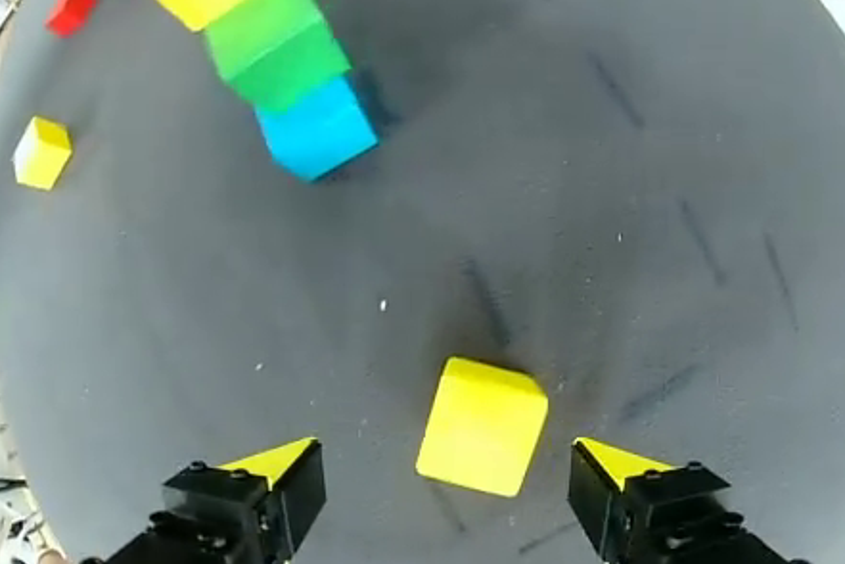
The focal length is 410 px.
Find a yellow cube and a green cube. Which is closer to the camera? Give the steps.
Yellow cube: pixel (489, 411), depth ~ 10.4 cm
Green cube: pixel (271, 45), depth ~ 7.9 cm
Compare the depths: 7.9 < 10.4
Closer: green cube
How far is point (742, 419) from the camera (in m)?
0.13
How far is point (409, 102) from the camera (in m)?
0.14
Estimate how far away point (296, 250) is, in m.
0.14
